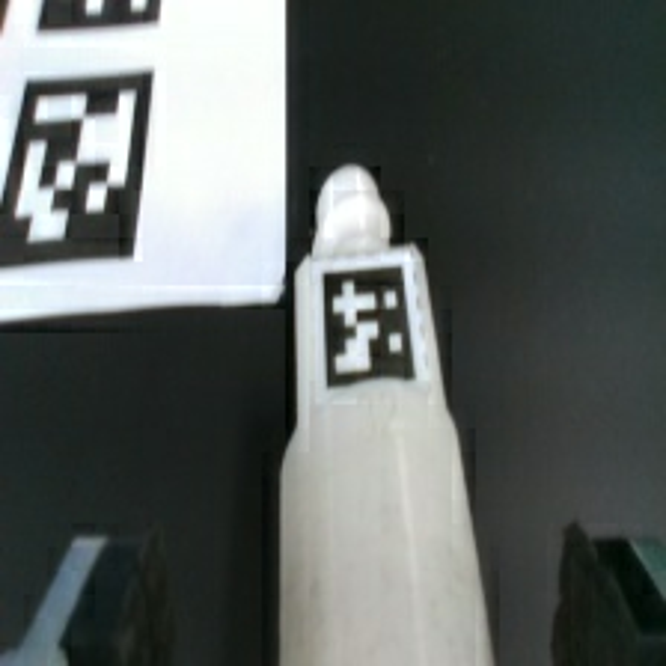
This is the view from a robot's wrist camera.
**Question:** please estimate depth for pixel (x=28, y=188)
Roughly is fine.
**Answer:** 16 cm

**Question:** How far from the camera would you say pixel (x=13, y=206) is? Roughly is fine.
**Answer:** 16 cm

**Question:** Depth to pixel (x=200, y=43), please. Roughly is fine.
**Answer:** 18 cm

**Question:** Find the real distance, not the image one, between pixel (x=13, y=206) and pixel (x=379, y=251). Roughly is fine.
**Answer:** 13 cm

**Question:** Tell me the distance from the viewpoint to pixel (x=301, y=108). Roughly is fine.
**Answer:** 17 cm

**Question:** which of pixel (x=379, y=251) and pixel (x=236, y=206) does the camera see from farther away
**Answer:** pixel (x=236, y=206)

